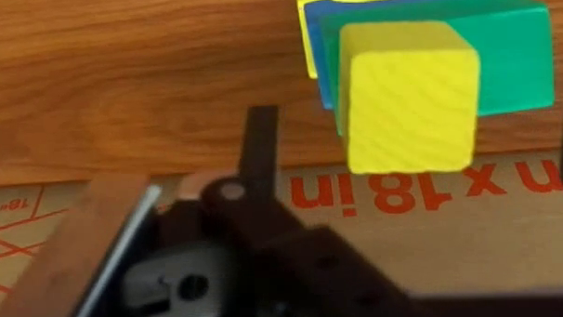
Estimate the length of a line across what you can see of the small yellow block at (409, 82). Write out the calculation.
True size ≈ 3.8 cm
Edges: (409, 21), (409, 173)
Apparent size = 173 - 21 = 152 px
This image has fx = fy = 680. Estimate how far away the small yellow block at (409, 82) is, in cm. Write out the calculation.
Distance = focal length · true size / apparent size = 680 · 3.8 / 152 = 17.0 cm
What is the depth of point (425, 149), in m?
0.16
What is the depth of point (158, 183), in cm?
35.7
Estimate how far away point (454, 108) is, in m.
0.16
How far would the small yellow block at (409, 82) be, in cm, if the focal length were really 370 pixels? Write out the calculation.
Distance = focal length · true size / apparent size = 370 · 3.8 / 152 = 9.2 cm
